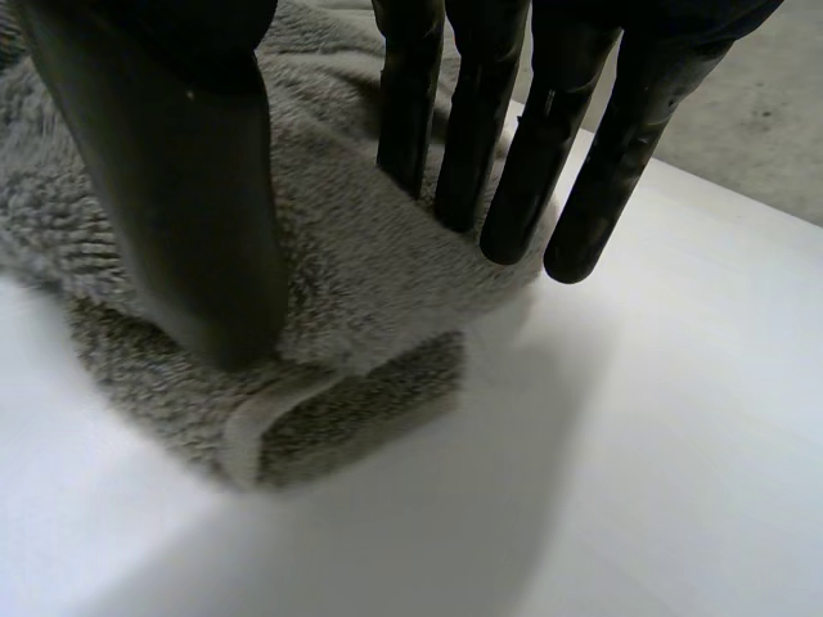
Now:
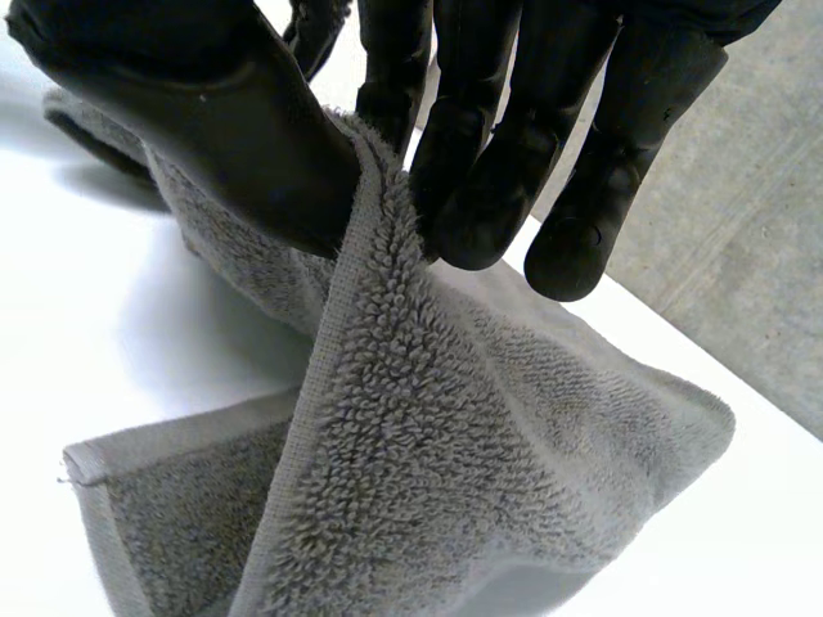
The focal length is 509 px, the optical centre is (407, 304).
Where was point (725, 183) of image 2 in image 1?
out of view
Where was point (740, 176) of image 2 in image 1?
out of view
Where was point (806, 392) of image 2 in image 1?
[704, 143]
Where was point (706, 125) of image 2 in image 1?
out of view
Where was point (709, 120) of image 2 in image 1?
out of view
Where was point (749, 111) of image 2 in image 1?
out of view
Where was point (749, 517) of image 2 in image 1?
[662, 259]
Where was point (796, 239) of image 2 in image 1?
out of view
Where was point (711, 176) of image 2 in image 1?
out of view
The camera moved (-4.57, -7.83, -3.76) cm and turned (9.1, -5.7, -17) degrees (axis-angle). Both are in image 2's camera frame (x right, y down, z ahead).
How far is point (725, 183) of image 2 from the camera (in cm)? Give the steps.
Same point in image 1: out of view, so can't triangulate
Depth by eye ≈ 60.0 cm
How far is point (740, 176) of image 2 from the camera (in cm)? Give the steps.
Same point in image 1: out of view, so can't triangulate
Depth by eye ≈ 58.9 cm
